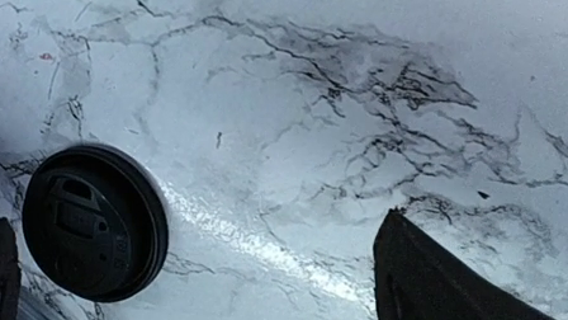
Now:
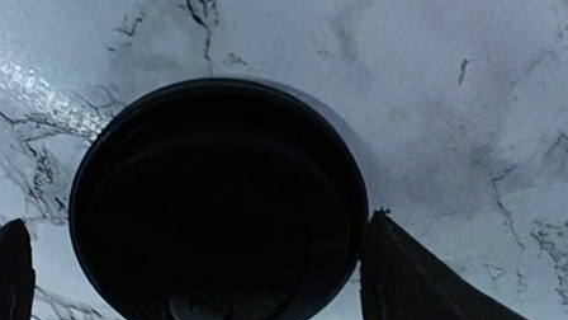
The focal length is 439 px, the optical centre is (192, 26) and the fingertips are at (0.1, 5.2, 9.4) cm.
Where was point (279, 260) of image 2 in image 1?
[100, 239]
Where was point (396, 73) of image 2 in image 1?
[173, 141]
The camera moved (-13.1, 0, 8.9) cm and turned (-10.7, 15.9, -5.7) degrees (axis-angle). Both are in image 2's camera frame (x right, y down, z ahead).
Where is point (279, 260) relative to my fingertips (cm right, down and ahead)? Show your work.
Same point in image 1: (100, 239)
Lens distortion: too large to triangulate
Estimated depth: about 10.3 cm
Right of the camera: about 2.3 cm
Down from the camera: about 6.2 cm
From the fingertips = (right, down, depth) - fingertips = (2.3, 6.2, 10.3) - (0.1, 5.2, 9.4) = (2.2, 1.0, 0.9) cm
Between the fingers? maybe
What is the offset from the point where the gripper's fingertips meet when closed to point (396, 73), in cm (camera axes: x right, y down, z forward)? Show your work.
Same point in image 1: (173, 141)
Lens distortion: noticeable, but triangulation still works here
Corrected for the turn = (173, 141) rotated by (10.7, -15.9, 5.7) degrees = (41, 51)
Parallax in x = 41 - 396 = -355 px
Pixels from centre = 41 - 192 = -151 px
Depth = (focal length * move right - pixels from centre * move ahead) / parallax = (439 * (-13.1) - (-151) * 8.9) / (-355) = (-5750.9 - (-1343.9)) / (-355) = -4407 / (-355) = 12.4 cm
Right of the camera: about 6.2 cm
Down from the camera: about 1.4 cm
From the fingertips = (right, down, depth) - fingertips = (6.2, 1.4, 12.4) - (0.1, 5.2, 9.4) = (6.1, -3.8, 3.0) cm
Between the fingers? no
